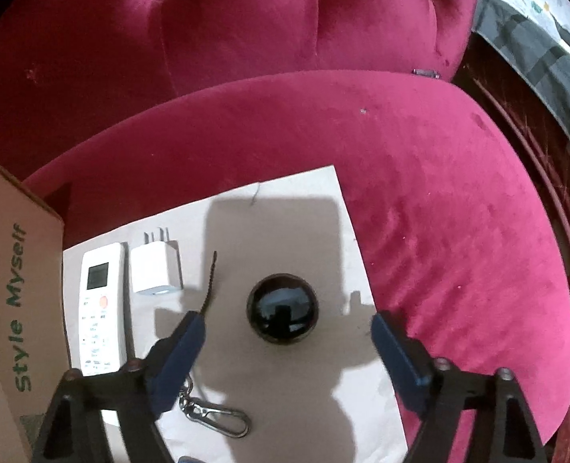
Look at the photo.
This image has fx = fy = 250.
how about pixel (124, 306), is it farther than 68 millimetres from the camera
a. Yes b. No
a. Yes
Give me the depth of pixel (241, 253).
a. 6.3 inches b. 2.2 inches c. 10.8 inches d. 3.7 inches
a. 6.3 inches
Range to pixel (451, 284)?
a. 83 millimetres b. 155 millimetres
b. 155 millimetres
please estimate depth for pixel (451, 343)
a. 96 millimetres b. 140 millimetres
b. 140 millimetres
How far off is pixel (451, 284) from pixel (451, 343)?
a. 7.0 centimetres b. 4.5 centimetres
b. 4.5 centimetres
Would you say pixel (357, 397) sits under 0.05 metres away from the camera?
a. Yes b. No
b. No
